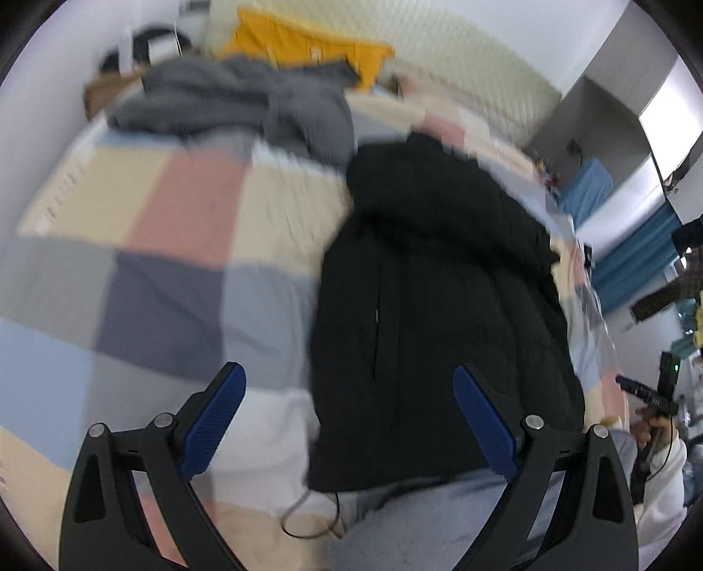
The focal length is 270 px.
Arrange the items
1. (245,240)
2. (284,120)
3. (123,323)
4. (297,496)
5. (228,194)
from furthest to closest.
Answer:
(284,120) > (228,194) > (245,240) > (123,323) > (297,496)

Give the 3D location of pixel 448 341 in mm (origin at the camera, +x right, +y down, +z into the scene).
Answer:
(122, 63, 308)

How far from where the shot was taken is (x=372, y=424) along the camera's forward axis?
241 millimetres

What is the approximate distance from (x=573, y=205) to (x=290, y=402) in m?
1.55

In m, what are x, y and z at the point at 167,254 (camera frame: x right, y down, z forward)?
(-0.238, -0.045, 0.297)

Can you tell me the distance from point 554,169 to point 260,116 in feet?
5.96

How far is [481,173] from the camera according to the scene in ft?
1.30

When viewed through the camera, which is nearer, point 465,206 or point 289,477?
point 289,477

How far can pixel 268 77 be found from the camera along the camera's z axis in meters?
0.52

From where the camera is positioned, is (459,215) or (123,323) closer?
(123,323)

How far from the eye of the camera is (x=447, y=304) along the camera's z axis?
340mm

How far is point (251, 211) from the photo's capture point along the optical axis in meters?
0.38

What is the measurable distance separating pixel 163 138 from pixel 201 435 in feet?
1.91

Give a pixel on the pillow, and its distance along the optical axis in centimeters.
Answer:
(428,89), 86.5 centimeters

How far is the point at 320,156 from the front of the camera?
475 mm

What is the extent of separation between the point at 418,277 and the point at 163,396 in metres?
0.35

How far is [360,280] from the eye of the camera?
1.091ft

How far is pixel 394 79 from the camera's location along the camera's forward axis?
90.2 cm
